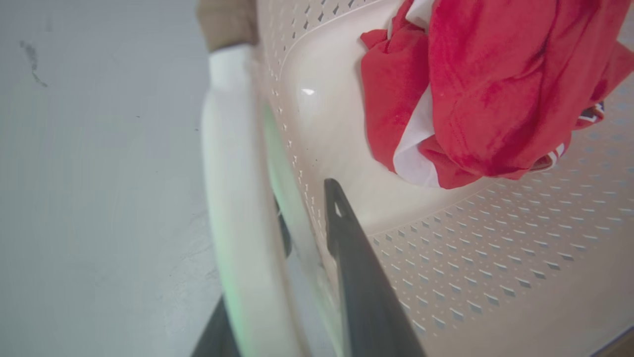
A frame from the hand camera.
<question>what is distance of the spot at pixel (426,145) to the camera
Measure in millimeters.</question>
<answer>About 216 millimeters.</answer>
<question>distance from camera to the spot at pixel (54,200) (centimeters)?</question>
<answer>Its depth is about 20.1 centimeters.</answer>
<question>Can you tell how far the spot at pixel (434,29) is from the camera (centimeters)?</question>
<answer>Close to 15.4 centimeters.</answer>
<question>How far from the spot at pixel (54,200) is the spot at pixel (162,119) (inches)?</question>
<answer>My estimate is 4.8 inches.</answer>
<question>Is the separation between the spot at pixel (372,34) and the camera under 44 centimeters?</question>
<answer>yep</answer>
